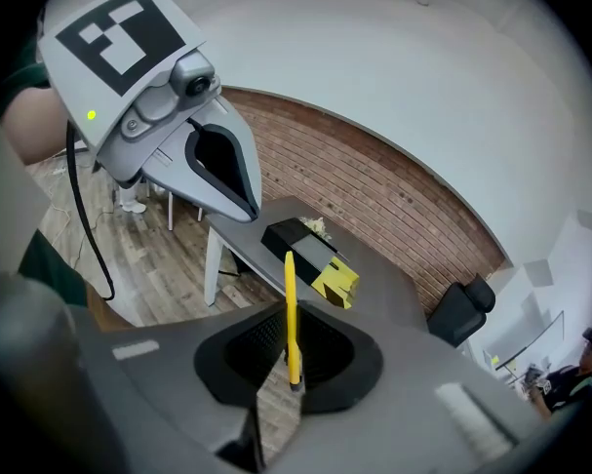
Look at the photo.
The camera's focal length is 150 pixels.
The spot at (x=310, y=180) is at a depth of 1124 millimeters.
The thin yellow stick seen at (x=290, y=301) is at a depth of 111 millimeters.
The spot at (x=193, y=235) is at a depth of 1317 millimeters.
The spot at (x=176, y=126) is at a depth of 71 millimeters.
